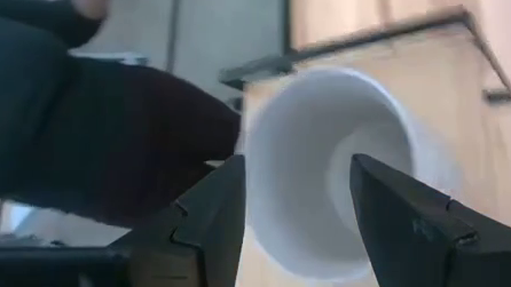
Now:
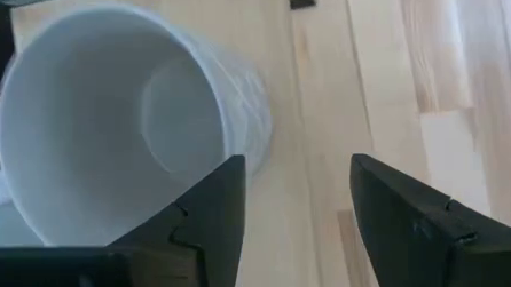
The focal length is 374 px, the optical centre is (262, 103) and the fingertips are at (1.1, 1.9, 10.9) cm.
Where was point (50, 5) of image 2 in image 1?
[275, 80]
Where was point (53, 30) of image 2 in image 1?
[287, 88]
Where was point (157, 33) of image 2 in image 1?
[369, 97]
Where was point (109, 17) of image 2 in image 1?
[333, 79]
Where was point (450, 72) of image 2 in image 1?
out of view
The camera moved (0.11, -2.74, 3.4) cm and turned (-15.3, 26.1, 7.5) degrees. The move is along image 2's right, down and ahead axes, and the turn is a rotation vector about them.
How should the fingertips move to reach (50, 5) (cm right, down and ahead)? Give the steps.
In image 1: (275, 80)
Lens distortion: small
Without the rotation = (275, 80) rotated by (15.3, -26.1, -7.5) degrees = (78, -23)
Shift in x = 78 - 50 = 28 px
Pixels from centre = 78 - 262 = -184 px
Depth = (focal length * move right - pixels from centre * move ahead) / shift = (374 * 0.11 - (-184) * 3.4) / 28 = (41.14 - (-625.6)) / 28 = 666.74 / 28 = 23.8 cm
Right of the camera ~ -13.6 cm
Down from the camera ~ -6.4 cm
Offset = (right, down, depth) - fingertips = (-13.6, -6.4, 23.8) - (1.1, 1.9, 10.9) = (-14.7, -8.3, 12.9) cm
If I closed now, would that point be between the fingertips? no
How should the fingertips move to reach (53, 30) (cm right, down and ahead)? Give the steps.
In image 1: (287, 88)
Lens distortion: small
Without the rotation = (287, 88) rotated by (15.3, -26.1, -7.5) degrees = (95, -14)
Shift in y = -14 - 30 = -44 px
Pixels from centre = -14 - 103 = -117 px
Depth = (focal length * move down - pixels from centre * move ahead) / shift = (374 * (-2.74) - (-117) * 3.4) / (-44) = (-1024.76 - (-397.8)) / (-44) = -626.96 / (-44) = 14.2 cm
Right of the camera = (x - centre x) * depth / focal length = (53 - 262) * 14.2 / 374 = -7.9 cm
Down from the camera = (y - centre y) * depth / focal length = (30 - 103) * 14.2 / 374 = -2.8 cm
Offset = (right, down, depth) - fingertips = (-7.9, -2.8, 14.2) - (1.1, 1.9, 10.9) = (-9.0, -4.7, 3.3) cm
If I closed now, would that point be between the fingertips? no
